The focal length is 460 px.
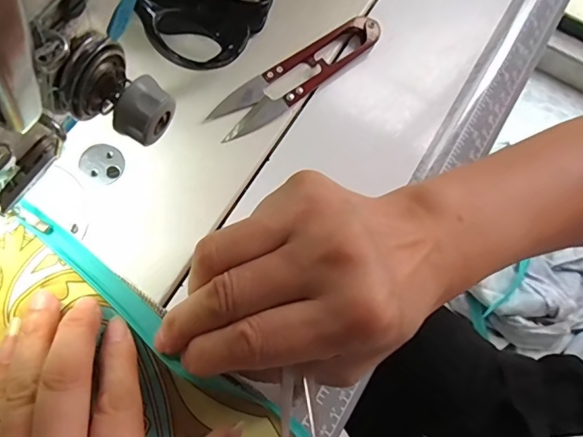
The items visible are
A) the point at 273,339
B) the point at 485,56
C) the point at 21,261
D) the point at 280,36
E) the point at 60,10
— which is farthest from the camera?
the point at 485,56

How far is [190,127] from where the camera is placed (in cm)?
25.7

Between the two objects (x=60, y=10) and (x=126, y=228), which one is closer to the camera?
(x=60, y=10)

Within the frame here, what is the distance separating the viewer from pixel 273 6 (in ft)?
0.95

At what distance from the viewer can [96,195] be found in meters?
0.23

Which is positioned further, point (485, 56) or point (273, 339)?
point (485, 56)

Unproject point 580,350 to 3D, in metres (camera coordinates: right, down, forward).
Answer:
(0.565, 0.270, 1.032)

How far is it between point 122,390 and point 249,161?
0.14 m

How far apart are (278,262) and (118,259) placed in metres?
0.10

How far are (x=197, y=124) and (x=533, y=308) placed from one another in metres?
0.89

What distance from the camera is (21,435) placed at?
0.16 m

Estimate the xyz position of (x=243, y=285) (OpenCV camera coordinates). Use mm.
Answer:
(-20, 26, 177)

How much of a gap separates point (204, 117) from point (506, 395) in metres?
0.36

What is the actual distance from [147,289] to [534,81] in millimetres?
1365

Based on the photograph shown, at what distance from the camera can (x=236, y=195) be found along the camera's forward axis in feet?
0.83

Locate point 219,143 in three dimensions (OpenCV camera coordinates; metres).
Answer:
(-0.043, -0.042, 0.261)

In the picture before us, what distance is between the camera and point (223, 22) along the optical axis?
10.66 inches

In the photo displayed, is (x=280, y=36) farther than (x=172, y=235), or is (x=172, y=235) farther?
(x=280, y=36)

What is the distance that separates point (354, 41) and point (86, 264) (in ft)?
0.69

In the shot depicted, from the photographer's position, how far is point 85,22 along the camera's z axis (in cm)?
11.7

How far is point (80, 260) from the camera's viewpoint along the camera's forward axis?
21.7cm

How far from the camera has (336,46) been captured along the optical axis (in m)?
0.30

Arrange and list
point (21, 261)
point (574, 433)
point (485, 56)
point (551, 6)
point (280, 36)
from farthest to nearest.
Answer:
1. point (574, 433)
2. point (551, 6)
3. point (485, 56)
4. point (280, 36)
5. point (21, 261)
